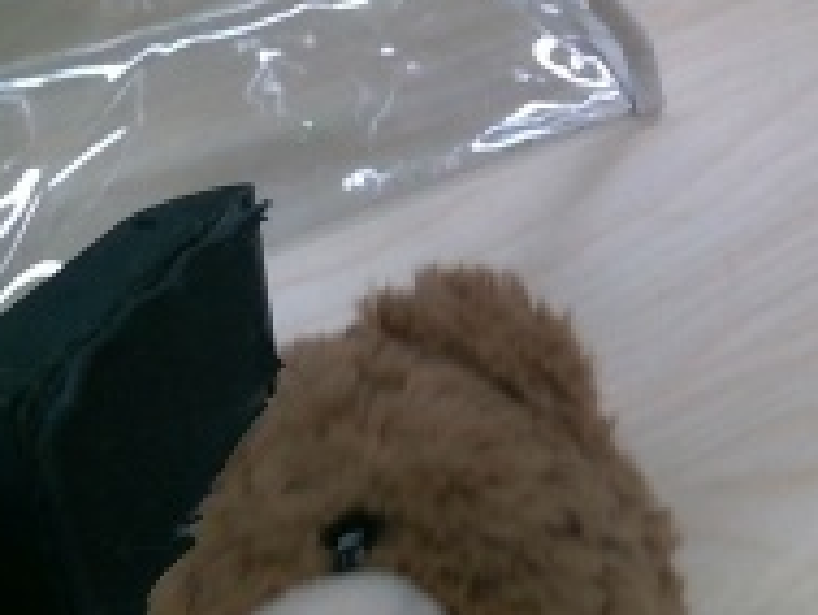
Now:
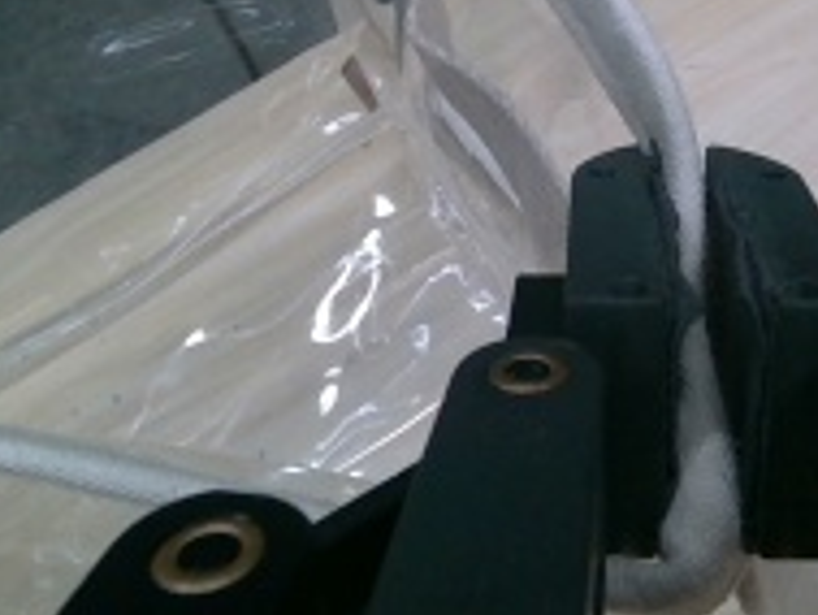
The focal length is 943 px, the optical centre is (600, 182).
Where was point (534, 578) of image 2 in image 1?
on the gripper
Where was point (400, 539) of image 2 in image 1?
on the gripper
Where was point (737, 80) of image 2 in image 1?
out of view
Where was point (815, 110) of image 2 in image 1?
out of view
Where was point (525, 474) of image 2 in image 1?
on the gripper
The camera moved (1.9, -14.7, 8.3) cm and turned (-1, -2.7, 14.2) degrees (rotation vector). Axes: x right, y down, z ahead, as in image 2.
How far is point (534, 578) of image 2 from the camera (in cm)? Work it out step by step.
In image 1: it moves with the camera, so can't triangulate
Depth ≈ 5.3 cm
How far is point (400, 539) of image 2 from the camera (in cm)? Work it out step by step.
In image 1: it moves with the camera, so can't triangulate
Depth ≈ 5.6 cm
